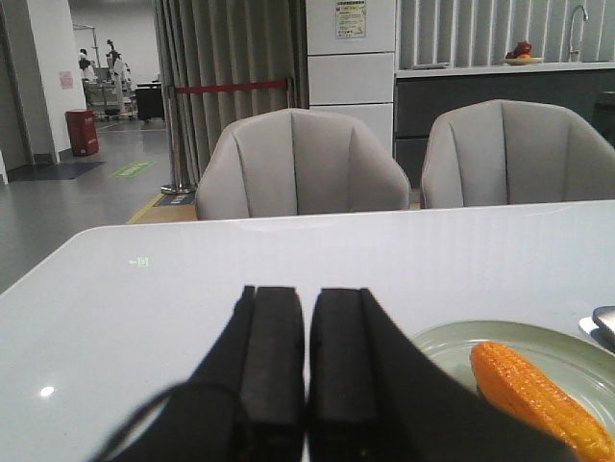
Prompt: Locate the corn with one point.
Response: x=539, y=396

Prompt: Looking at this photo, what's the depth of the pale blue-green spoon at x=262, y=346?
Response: not found

